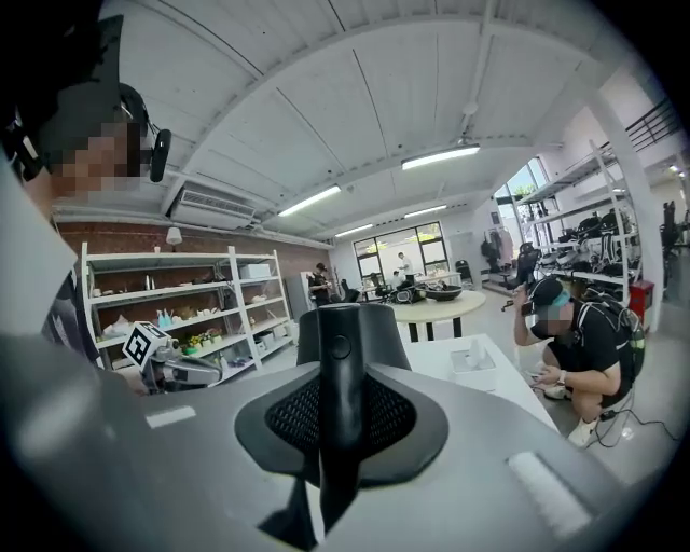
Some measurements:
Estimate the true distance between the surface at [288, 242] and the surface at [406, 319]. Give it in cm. 416.2
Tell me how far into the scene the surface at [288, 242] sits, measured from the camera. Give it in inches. 175.3
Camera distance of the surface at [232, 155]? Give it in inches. 57.8
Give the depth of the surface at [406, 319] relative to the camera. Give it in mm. 1133
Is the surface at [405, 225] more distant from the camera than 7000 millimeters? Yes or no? no
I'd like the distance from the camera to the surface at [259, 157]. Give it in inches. 66.0
